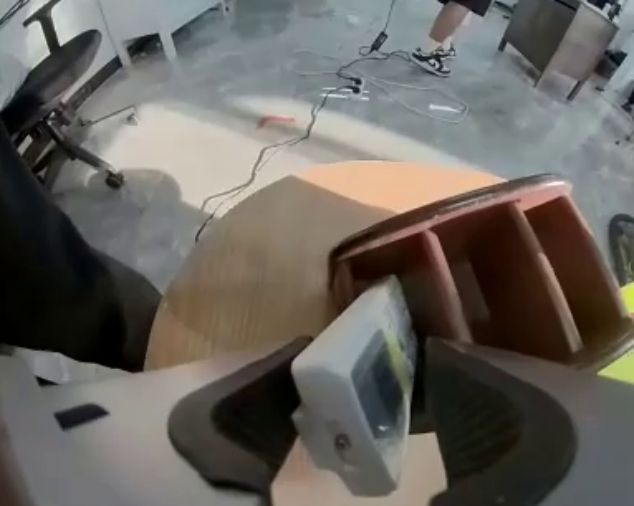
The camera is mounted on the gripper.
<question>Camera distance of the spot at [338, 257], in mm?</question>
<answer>149 mm</answer>
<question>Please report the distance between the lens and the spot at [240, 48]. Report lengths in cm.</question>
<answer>130.5 cm</answer>
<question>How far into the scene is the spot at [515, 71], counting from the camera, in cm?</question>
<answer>131.1 cm</answer>
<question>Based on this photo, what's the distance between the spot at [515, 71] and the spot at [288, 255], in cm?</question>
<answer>244.6 cm</answer>
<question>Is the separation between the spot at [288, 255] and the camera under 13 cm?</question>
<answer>No</answer>
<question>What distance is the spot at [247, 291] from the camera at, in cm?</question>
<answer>20.8 cm</answer>
